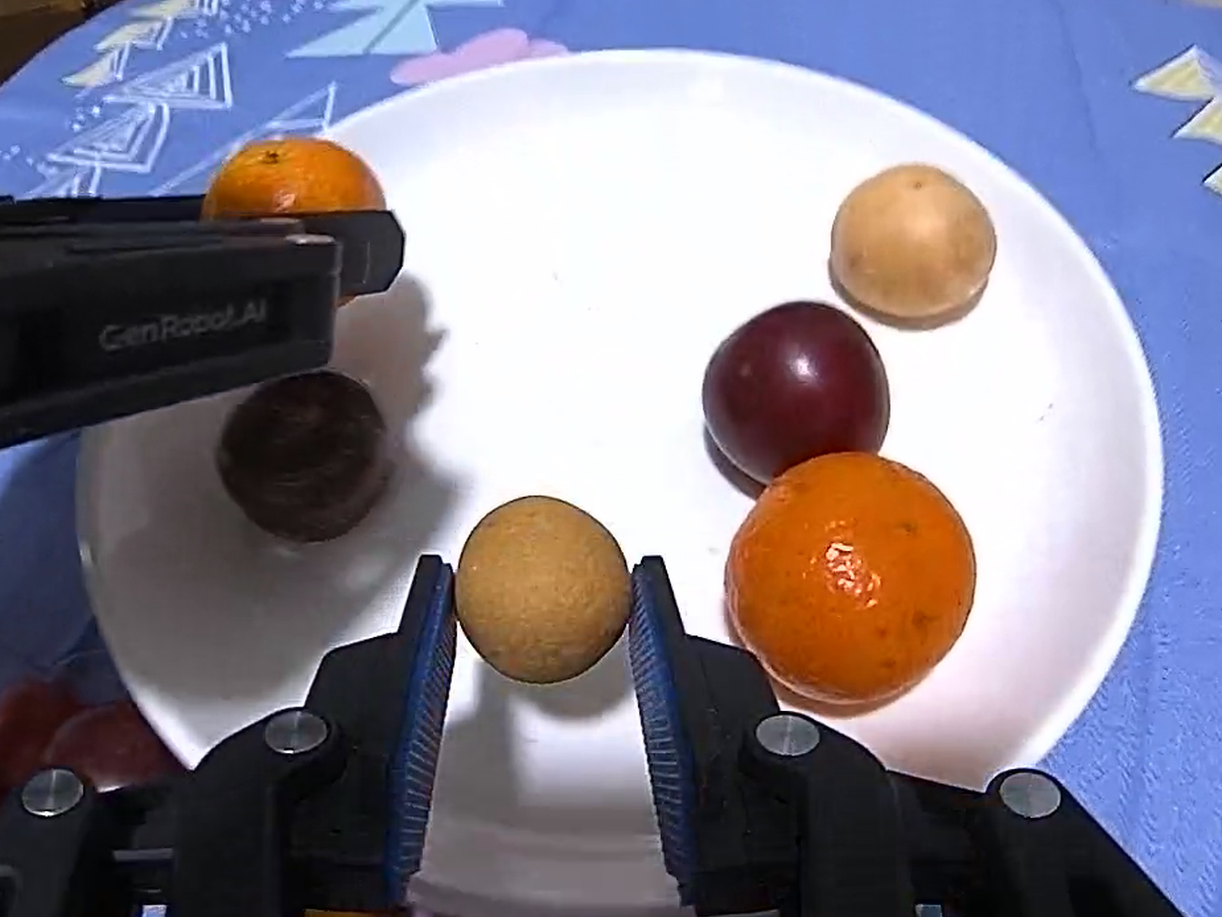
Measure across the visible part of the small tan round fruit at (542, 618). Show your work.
True size ~ 2.9 cm
Edge pixels: (542, 496), (542, 685)
Apparent size = 685 - 496 = 189 px
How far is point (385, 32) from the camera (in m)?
0.381
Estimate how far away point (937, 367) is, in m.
0.195
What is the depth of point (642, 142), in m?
0.258
